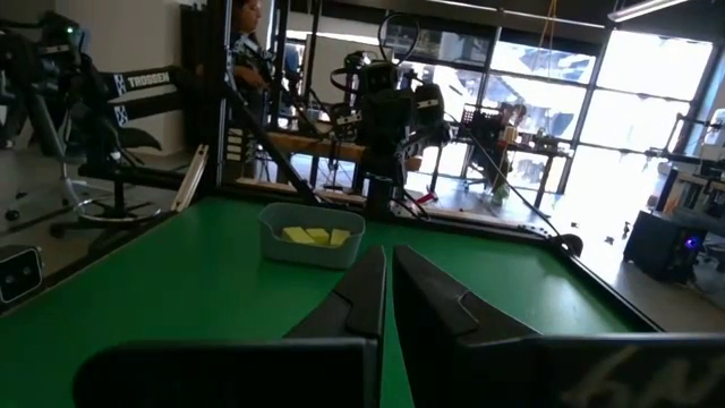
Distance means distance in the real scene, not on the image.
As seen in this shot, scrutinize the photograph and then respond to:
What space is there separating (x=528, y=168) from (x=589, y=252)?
1.069m

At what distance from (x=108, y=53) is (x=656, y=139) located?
5.388 meters

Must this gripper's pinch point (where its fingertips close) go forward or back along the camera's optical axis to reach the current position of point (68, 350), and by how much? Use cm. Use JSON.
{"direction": "forward", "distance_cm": 20.6}

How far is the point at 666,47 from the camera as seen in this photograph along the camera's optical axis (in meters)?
3.713

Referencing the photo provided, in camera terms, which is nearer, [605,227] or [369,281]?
[369,281]

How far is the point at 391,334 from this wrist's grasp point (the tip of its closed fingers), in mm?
325

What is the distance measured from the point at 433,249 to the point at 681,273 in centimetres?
345.2

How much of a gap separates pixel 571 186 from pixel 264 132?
163.82 inches

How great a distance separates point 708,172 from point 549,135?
1.361m

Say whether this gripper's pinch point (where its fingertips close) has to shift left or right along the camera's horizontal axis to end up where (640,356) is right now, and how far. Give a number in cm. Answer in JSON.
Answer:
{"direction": "right", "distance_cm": 1.7}

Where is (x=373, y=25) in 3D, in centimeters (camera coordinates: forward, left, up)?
(387.5, -12.8, 185.5)

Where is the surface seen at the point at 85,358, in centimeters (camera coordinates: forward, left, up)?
(30.9, 23.2, -13.1)

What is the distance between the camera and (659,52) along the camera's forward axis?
146.99 inches

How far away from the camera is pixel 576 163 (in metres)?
4.024

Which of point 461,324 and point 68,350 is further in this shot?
point 68,350

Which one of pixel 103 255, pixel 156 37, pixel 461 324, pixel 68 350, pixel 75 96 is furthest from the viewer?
pixel 156 37

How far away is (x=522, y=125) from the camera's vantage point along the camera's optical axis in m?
4.064

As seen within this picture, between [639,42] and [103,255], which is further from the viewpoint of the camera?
[639,42]

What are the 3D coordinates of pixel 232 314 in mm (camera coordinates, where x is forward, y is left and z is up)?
(400, 139, -121)

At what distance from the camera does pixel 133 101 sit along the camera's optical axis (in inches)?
29.35

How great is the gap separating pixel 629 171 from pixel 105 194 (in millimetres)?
4690

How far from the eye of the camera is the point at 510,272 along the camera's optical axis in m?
0.618

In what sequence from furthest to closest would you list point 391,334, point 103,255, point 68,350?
point 103,255
point 391,334
point 68,350

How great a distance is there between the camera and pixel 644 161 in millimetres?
3705

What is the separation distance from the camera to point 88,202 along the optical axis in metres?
2.388

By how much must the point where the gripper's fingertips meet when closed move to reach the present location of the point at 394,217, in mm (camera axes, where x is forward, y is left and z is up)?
(656, -59, -11)

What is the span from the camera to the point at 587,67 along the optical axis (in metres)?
3.924
